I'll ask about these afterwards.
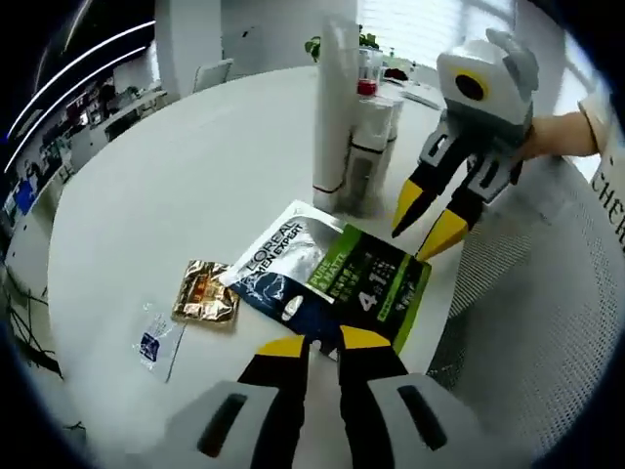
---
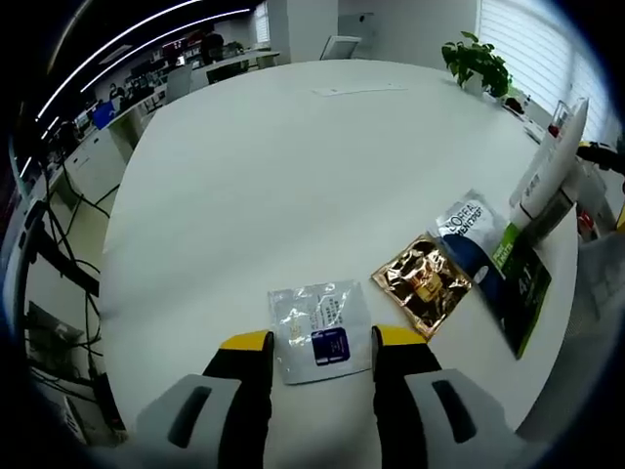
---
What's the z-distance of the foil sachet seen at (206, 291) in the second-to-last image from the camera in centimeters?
15.7 cm

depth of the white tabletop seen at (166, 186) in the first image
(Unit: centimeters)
24.9 cm

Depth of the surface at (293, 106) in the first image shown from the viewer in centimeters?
44.8 cm

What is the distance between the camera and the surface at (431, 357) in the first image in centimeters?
12.8 cm

